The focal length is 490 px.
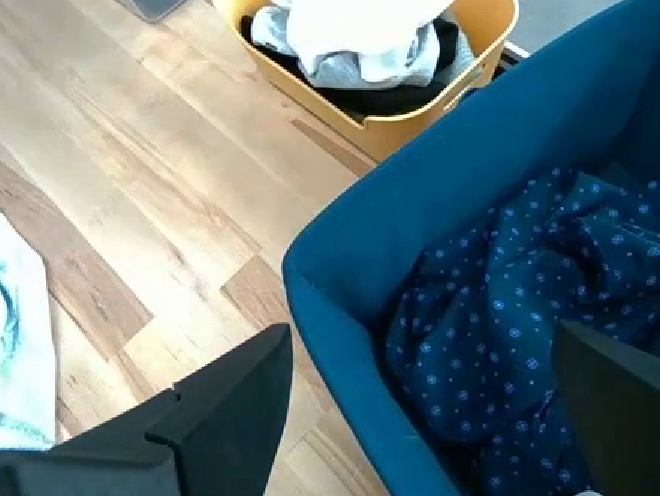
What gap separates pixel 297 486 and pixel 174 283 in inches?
6.72

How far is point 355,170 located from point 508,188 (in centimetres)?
13.8

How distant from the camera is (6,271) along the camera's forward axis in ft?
1.11

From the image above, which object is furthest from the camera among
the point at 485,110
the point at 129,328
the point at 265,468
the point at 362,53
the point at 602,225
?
the point at 129,328

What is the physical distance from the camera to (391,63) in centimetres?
31.3

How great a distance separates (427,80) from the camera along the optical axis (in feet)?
1.07

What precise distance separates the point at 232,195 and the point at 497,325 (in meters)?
0.25

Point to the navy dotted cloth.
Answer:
[572,310]

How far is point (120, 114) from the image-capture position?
454 millimetres

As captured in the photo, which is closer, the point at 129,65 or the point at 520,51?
the point at 520,51

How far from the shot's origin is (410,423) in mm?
237

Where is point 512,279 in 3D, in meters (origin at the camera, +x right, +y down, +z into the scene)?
(0.090, 0.015, 0.230)

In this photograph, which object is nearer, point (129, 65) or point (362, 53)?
point (362, 53)

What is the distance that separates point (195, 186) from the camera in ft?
1.34

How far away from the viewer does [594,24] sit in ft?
0.80

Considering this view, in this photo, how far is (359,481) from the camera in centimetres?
30.0

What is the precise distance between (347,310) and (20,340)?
214 mm

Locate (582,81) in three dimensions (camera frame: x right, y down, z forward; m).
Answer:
(0.146, -0.096, 0.266)
